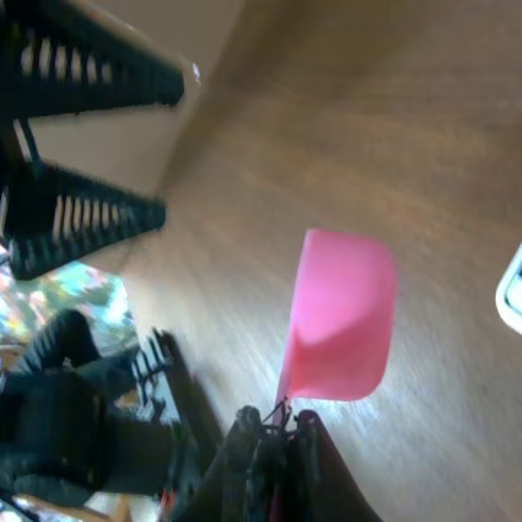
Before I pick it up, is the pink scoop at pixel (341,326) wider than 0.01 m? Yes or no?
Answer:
yes
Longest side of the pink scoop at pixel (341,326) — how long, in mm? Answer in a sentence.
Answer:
Physically, the pink scoop at pixel (341,326) is about 39 mm in length.
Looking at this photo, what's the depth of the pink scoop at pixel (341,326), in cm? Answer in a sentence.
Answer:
The pink scoop at pixel (341,326) appears at a camera distance of 10.6 cm.
